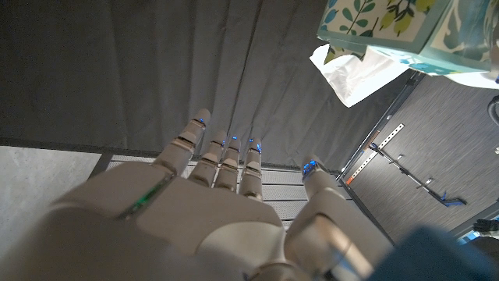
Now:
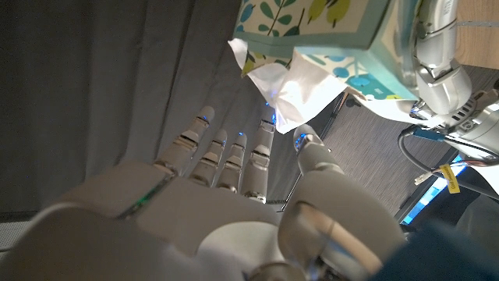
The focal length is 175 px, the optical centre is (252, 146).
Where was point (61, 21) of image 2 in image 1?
[177, 17]
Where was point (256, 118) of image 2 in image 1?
[317, 86]
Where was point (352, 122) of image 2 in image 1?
[442, 91]
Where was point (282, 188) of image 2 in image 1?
[339, 157]
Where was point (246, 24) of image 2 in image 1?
[330, 25]
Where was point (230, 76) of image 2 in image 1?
[294, 46]
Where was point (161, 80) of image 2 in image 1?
[238, 55]
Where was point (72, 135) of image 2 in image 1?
[180, 101]
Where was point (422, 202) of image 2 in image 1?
out of view
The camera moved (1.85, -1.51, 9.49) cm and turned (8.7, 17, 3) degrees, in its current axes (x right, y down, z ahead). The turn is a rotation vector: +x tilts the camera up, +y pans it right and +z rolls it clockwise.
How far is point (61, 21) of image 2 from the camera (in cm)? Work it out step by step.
Match in image 1: (177, 17)
Lens distortion: small, but non-square pixels can throw off triangulation
Depth by eye ≈ 35.2 cm
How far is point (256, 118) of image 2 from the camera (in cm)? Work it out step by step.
Match in image 1: (317, 86)
Lens distortion: small
Without the rotation = (317, 86) rotated by (-8.7, -17, -3) degrees = (259, 115)
Shift in x = 259 − 256 = 3 px, too small to triangulate
Depth by eye ≈ 70.7 cm
